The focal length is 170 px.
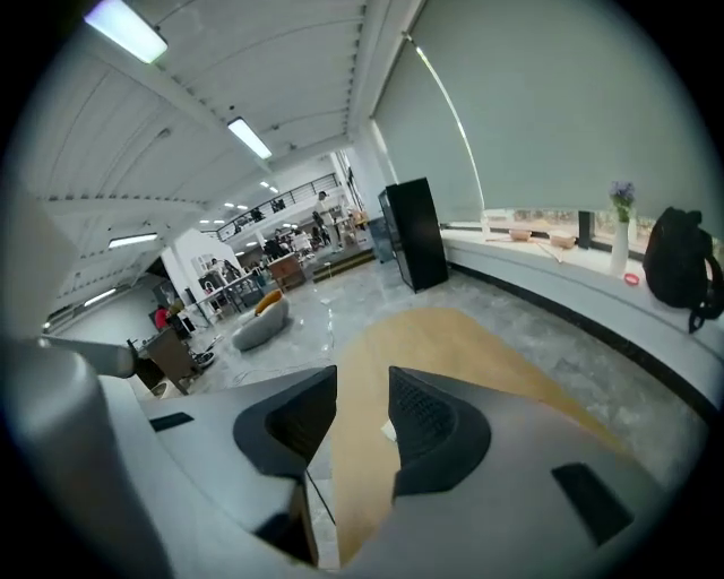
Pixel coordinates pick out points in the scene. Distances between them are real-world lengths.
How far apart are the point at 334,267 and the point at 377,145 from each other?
250.3cm

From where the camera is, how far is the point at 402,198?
1.36 m

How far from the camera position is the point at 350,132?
9.545 ft

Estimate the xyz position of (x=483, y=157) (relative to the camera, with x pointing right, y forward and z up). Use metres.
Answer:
(0.951, 0.984, 1.006)

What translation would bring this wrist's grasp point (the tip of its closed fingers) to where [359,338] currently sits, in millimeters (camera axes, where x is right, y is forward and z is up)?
(-5, 533, -151)

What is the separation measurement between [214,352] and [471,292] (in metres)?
3.54

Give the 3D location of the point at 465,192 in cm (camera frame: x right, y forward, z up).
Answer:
(99.3, 138.2, 89.6)

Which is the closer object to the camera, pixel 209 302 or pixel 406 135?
pixel 406 135

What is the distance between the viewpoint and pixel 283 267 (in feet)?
12.07

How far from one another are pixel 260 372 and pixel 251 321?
614 millimetres

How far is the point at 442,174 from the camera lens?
1.55 metres

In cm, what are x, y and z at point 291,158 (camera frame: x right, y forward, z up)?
(-154.3, 305.3, 275.8)

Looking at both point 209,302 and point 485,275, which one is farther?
point 209,302

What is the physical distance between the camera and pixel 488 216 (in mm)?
1247

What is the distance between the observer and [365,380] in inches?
17.54

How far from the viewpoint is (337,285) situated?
287.3 centimetres

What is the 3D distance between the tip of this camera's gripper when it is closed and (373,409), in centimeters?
35.0

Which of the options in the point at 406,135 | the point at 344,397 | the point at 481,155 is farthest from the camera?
the point at 406,135

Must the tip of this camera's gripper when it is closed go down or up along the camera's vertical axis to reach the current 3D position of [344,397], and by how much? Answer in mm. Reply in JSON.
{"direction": "down", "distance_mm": 252}

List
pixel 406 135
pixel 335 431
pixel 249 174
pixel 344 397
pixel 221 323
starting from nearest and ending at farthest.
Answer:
pixel 335 431
pixel 344 397
pixel 406 135
pixel 249 174
pixel 221 323

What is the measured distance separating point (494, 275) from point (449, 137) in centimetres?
132.1

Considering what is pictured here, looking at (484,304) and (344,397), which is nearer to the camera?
(344,397)

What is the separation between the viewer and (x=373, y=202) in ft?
12.72

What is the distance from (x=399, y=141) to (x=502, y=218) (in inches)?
70.29

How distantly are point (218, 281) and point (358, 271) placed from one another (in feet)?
13.42

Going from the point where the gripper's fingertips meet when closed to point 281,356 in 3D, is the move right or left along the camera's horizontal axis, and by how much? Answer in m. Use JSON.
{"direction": "left", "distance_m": 0.775}

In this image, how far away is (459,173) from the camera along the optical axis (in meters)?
1.32
